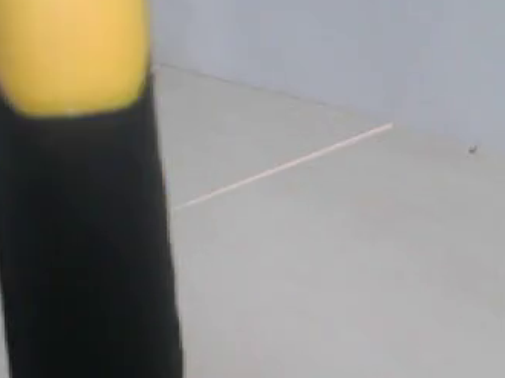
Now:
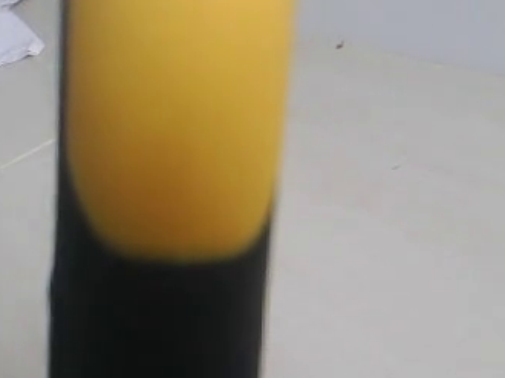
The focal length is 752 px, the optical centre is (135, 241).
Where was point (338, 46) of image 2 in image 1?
[471, 151]
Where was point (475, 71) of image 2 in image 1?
out of view
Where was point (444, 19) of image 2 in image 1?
out of view
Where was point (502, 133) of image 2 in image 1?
out of view
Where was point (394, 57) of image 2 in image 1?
out of view
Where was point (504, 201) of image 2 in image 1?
out of view
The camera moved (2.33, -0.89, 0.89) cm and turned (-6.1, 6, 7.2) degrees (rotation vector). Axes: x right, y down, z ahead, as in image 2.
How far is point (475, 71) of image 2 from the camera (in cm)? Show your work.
Match in image 1: out of view, so can't triangulate
Depth by eye: about 46.5 cm
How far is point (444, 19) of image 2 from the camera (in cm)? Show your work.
Match in image 1: out of view, so can't triangulate
Depth by eye: about 46.4 cm
